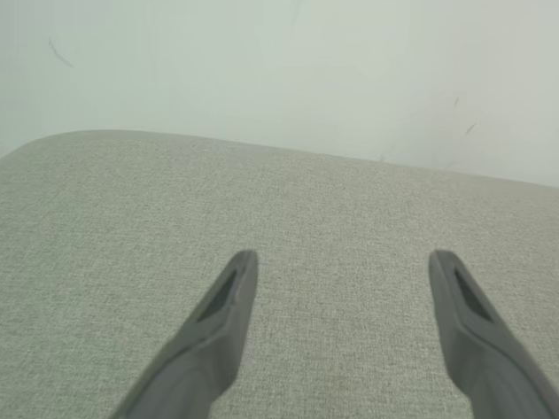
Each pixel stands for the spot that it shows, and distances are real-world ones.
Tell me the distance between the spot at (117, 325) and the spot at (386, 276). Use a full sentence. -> Going straight from the spot at (117, 325) to the spot at (386, 276) covers 16 centimeters.
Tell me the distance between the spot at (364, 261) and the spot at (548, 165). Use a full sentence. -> Going straight from the spot at (364, 261) to the spot at (548, 165) covers 50 centimeters.
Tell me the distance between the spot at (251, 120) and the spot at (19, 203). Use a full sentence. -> Going straight from the spot at (251, 120) to the spot at (19, 203) covers 35 centimeters.
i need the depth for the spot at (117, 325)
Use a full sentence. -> The distance between the lens and the spot at (117, 325) is 24 centimeters.
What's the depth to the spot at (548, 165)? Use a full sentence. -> The camera sees the spot at (548, 165) at a depth of 62 centimeters.
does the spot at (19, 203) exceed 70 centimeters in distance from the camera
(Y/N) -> N
